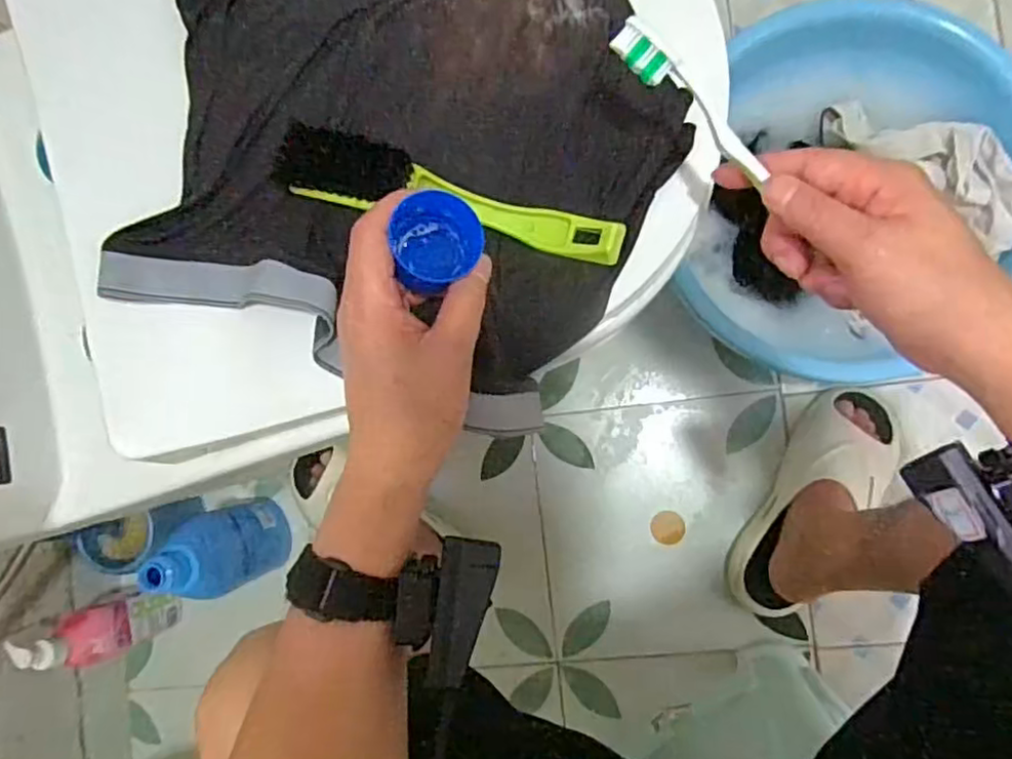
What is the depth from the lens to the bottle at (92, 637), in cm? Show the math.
Edge pixels: (13, 664), (182, 601)
True size parallel to the image plane ≈ 20.8 cm
Size in pixels = √((182 - 13)² + (664 - 601)²) = 180 px
Focal length ≈ 670 px
Depth = focal length × true size / size in pixels = 670 × 20.8 / 180 = 77.4 cm
